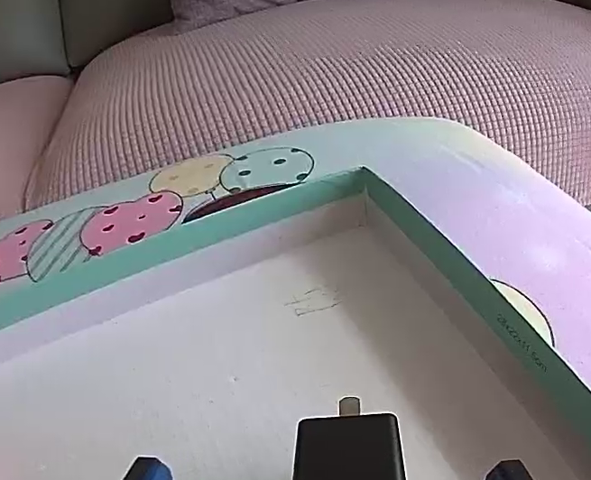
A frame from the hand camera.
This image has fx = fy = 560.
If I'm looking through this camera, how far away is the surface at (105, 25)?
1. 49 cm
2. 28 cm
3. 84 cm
3
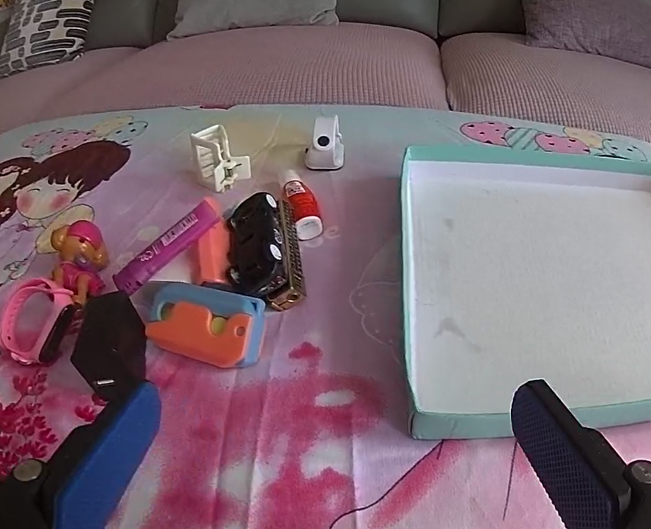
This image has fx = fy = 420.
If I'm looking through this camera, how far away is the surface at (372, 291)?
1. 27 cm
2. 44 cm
1
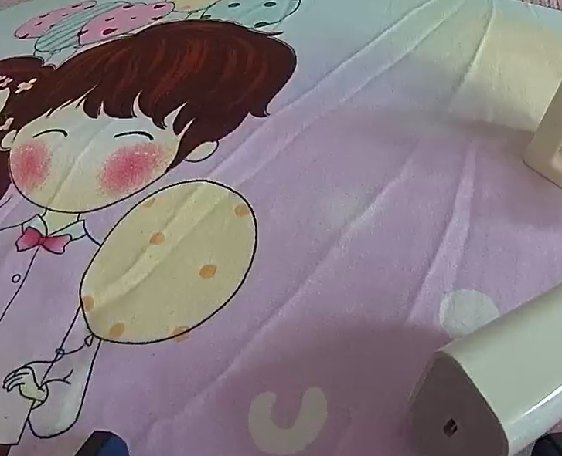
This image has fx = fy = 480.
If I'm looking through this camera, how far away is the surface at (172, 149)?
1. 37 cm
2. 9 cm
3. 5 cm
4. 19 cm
4
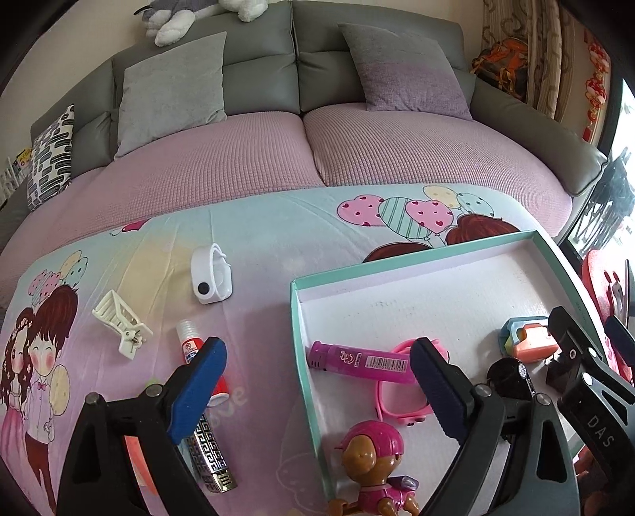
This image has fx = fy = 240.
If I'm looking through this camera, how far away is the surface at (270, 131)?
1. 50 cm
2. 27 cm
1
